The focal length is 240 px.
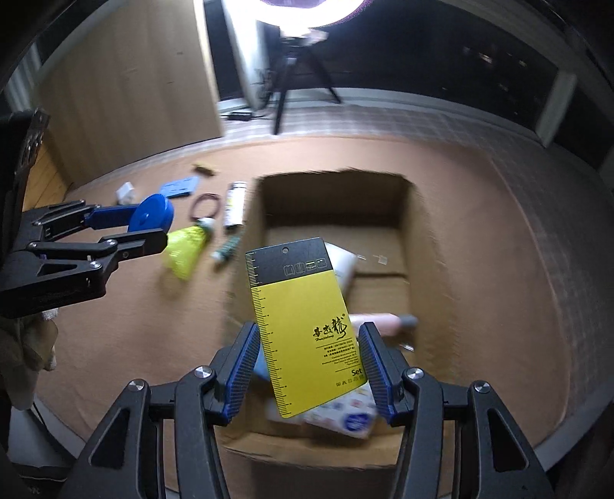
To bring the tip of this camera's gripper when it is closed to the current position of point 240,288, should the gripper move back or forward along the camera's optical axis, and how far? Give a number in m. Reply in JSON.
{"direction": "forward", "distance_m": 0.061}

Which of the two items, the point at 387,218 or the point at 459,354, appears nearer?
the point at 459,354

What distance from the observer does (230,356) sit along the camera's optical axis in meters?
0.087

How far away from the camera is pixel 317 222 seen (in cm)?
27.1

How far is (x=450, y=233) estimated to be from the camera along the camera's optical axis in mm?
262

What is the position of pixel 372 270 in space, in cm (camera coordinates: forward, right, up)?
(24.0, 6.6, -0.4)

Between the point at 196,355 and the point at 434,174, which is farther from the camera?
the point at 434,174

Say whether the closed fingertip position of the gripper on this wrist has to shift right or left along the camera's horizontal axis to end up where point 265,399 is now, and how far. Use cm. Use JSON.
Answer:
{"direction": "left", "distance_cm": 4.0}

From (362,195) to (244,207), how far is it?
0.152 m

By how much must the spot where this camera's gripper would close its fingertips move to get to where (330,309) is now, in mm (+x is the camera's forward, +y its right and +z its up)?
(-14, 10, 16)

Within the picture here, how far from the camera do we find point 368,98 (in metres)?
0.434

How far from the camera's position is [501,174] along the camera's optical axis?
317 millimetres

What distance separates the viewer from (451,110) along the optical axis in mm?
428

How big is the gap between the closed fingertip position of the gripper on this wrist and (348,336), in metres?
0.026

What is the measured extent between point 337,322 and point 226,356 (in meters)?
0.054

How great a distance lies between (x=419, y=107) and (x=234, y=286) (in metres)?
0.577

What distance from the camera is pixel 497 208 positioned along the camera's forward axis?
0.916 feet

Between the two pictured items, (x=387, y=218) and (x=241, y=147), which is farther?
(x=241, y=147)

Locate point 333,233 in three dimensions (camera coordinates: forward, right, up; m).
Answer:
(0.264, 0.028, 0.037)

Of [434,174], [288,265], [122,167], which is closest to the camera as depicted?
[288,265]

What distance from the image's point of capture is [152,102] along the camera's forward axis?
1.015 feet

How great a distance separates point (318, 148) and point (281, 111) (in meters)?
0.108

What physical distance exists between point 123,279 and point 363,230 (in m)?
0.332

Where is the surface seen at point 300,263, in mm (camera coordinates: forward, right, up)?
(123, -4, 2)

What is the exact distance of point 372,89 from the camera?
42.8cm

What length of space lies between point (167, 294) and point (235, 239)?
0.356 feet

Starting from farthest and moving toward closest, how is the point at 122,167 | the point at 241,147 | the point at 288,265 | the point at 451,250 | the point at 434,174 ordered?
the point at 122,167 → the point at 241,147 → the point at 434,174 → the point at 451,250 → the point at 288,265
